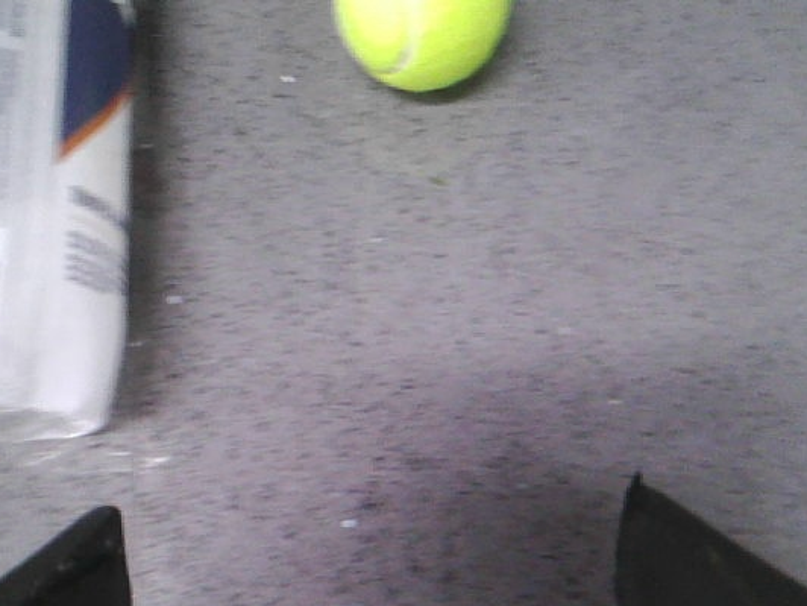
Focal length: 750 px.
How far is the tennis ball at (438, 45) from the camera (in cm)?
29.2
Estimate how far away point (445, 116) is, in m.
0.32
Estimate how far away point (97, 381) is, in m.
0.25
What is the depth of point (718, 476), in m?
0.27
